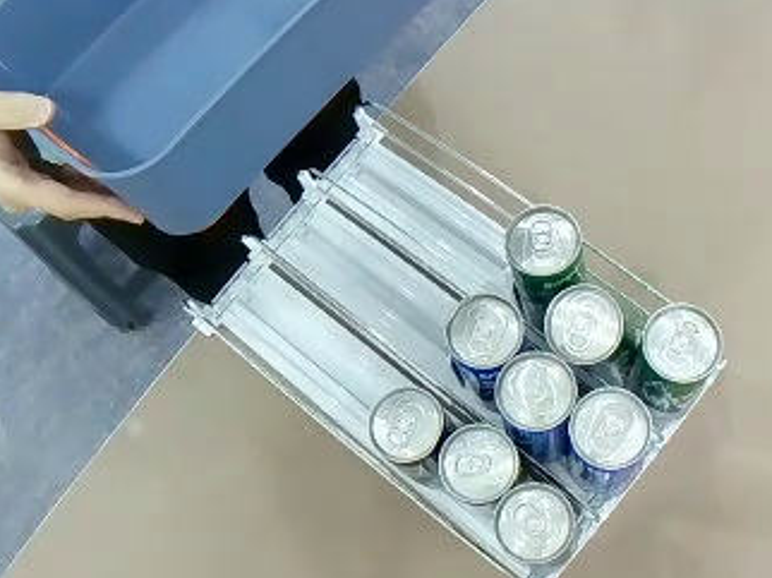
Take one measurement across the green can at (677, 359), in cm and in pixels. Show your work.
Real span ≈ 5.2 cm
Endpoints: (642, 331), (706, 382)
Span in the image = √((706 - 642)² + (382 - 331)²) = 82 px
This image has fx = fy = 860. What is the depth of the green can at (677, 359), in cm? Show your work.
Depth = focal length × real span / span in the image = 860 × 5.2 / 82 = 54.5 cm
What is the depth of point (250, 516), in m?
0.709
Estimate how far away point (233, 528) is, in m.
0.710
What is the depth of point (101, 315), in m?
1.737
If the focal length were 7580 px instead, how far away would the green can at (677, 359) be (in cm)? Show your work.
Depth = focal length × real span / span in the image = 7580 × 5.2 / 82 = 480.7 cm
